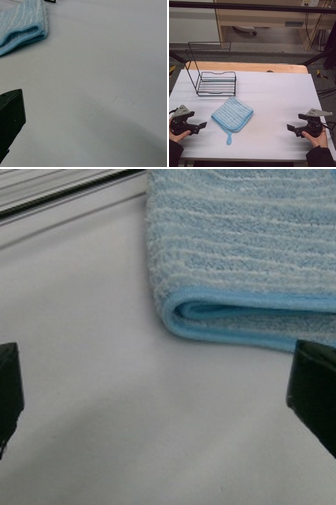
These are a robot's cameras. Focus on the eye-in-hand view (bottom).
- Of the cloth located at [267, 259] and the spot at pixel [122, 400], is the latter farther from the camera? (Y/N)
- N
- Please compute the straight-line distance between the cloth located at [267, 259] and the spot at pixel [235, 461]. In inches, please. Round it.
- 4 inches
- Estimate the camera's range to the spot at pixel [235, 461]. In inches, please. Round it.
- 5 inches
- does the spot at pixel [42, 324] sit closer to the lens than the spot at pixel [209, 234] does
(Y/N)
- Y
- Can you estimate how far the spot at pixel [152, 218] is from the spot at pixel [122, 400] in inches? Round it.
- 5 inches
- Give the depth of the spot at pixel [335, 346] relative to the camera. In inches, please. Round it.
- 7 inches
